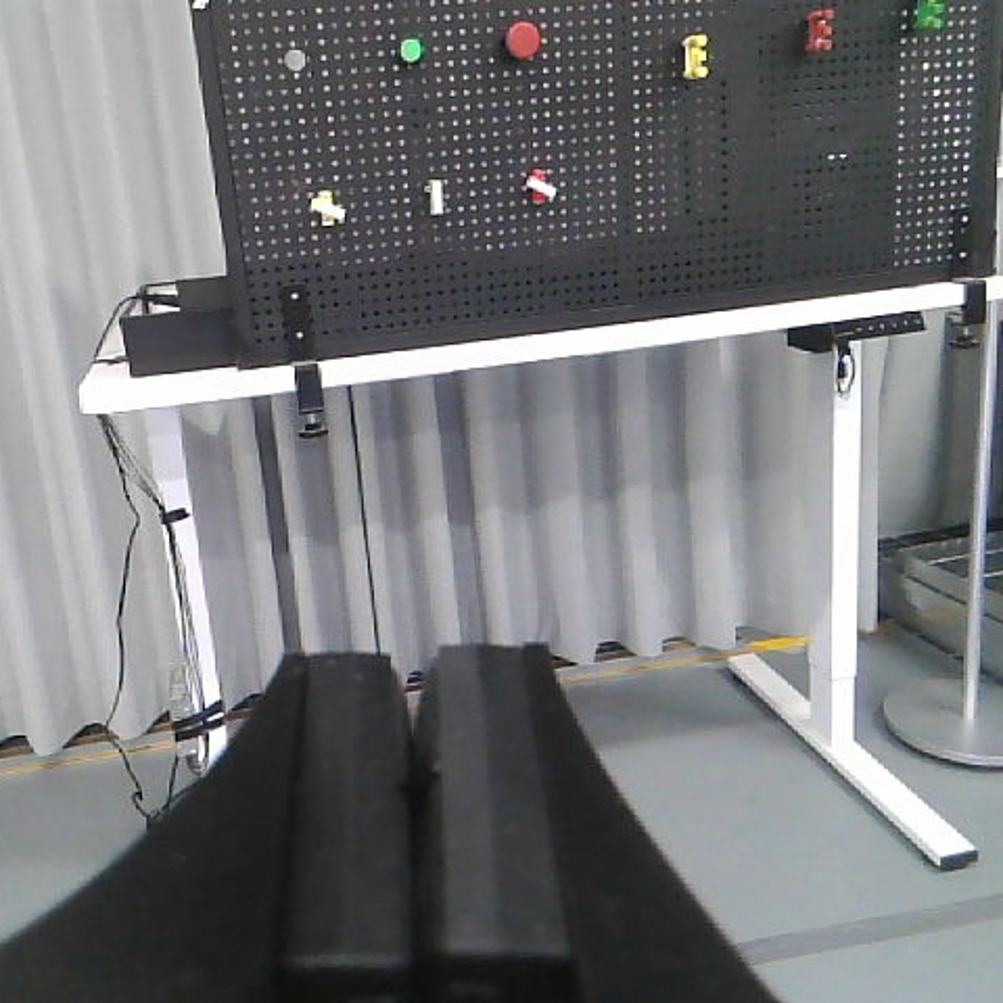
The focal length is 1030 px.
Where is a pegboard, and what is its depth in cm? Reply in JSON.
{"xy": [792, 176], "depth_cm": 126.2}
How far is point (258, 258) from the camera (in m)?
1.172
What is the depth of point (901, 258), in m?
1.321
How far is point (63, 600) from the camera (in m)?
1.997
